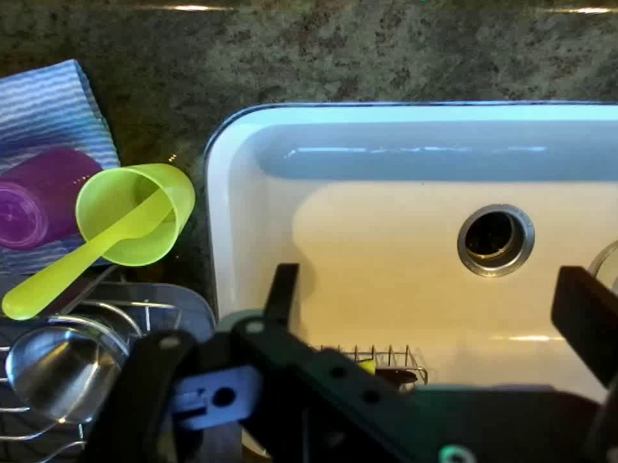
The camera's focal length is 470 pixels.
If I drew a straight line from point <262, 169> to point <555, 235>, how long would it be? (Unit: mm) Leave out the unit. 432
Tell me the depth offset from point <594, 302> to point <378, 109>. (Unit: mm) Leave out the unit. 294
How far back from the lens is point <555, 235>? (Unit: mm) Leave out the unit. 672
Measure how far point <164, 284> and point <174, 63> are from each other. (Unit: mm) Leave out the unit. 194
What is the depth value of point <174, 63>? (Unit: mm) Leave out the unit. 411
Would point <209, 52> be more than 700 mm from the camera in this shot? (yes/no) no
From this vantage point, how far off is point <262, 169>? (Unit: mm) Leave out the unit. 606
